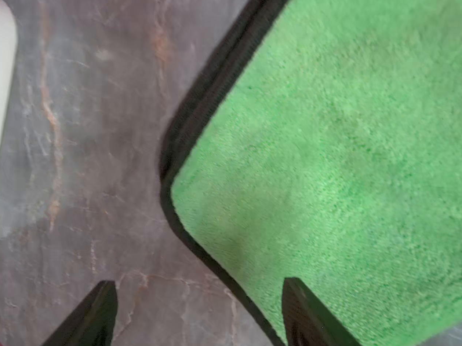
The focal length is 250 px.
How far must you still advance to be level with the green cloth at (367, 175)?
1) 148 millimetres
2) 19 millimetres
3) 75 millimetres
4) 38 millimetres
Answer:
4
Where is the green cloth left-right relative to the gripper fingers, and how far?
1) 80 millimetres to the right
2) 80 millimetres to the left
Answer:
1
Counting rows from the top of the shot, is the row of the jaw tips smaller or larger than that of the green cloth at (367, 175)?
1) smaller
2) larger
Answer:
2
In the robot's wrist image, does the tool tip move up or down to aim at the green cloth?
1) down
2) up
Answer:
2
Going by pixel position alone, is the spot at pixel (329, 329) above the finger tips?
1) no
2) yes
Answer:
1
